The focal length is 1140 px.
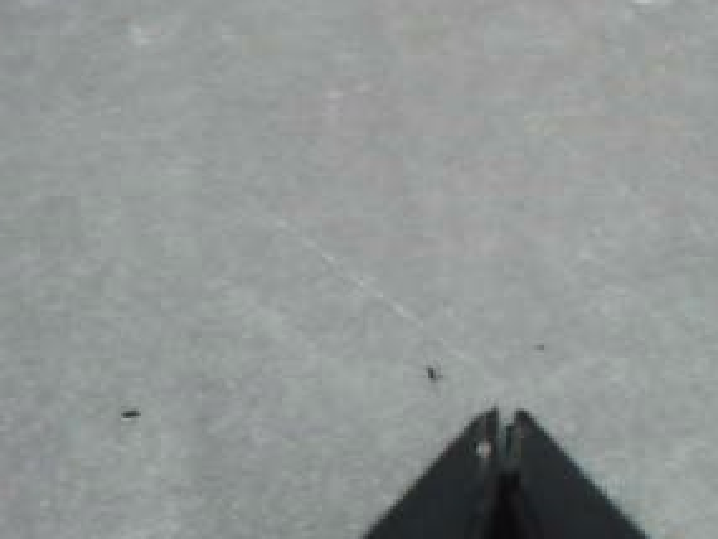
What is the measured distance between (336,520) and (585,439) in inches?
2.34

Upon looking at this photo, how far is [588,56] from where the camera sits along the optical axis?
15.35 inches

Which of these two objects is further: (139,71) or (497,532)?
(139,71)

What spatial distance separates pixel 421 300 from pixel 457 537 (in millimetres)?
206

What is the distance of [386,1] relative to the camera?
1.426 ft

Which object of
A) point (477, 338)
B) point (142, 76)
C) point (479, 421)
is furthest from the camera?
point (142, 76)

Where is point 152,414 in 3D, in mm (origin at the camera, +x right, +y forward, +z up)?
(-49, 285, -35)

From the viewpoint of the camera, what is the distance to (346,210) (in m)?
0.337

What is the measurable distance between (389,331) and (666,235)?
3.30 inches

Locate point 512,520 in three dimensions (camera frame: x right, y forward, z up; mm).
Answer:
(15, 108, -24)

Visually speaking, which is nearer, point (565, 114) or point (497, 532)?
point (497, 532)

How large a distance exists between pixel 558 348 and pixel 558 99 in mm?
116

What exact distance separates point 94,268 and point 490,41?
162 millimetres

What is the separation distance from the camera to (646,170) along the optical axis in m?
0.337

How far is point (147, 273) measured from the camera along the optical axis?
0.326m

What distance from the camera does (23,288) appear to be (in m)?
0.327

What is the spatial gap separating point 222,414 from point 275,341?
26 millimetres

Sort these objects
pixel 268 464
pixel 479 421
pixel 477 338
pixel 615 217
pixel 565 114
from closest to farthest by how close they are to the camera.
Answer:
1. pixel 479 421
2. pixel 268 464
3. pixel 477 338
4. pixel 615 217
5. pixel 565 114

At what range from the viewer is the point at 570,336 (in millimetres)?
288

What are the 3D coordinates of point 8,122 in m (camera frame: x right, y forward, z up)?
(-0.114, 0.392, 0.049)

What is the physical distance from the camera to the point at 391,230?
0.329m

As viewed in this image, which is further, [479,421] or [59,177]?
[59,177]

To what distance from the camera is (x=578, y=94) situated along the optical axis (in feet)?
1.221
